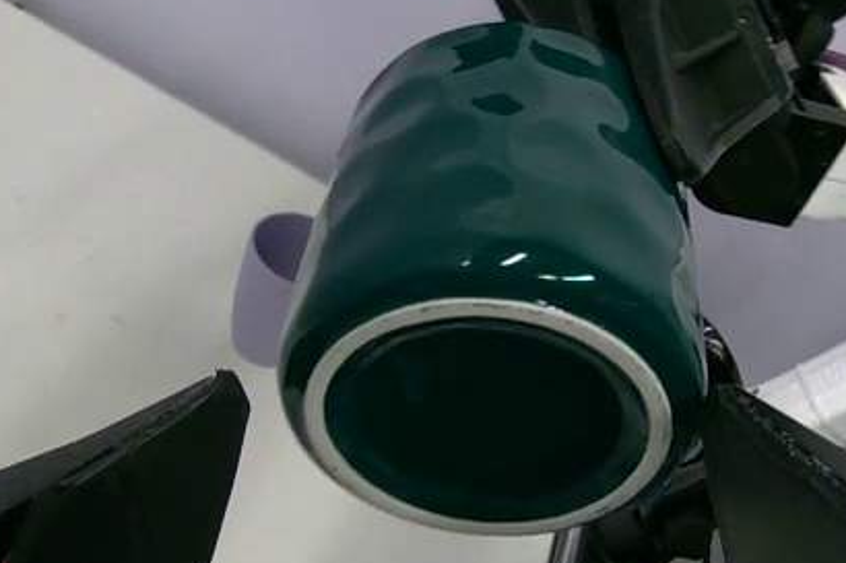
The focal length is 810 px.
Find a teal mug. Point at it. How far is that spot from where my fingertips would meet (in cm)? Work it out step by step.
Where the fingertips would meet: at (470, 398), depth ≈ 14.9 cm
Teal mug: at (494, 374), depth ≈ 14.3 cm
Ahead = object depth - fingertip depth = 14.3 - 14.9 = -0.6 cm
Right of the fingertips ≈ 0.4 cm
Down from the fingertips ≈ -0.5 cm
Straight-line distance = sqrt(ahead^2 + right^2 + down^2) = sqrt((-0.6)^2 + 0.4^2 + (-0.5)^2) = 0.9 cm
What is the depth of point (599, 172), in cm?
15.0
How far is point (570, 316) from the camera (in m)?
0.131
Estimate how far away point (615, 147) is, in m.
0.159
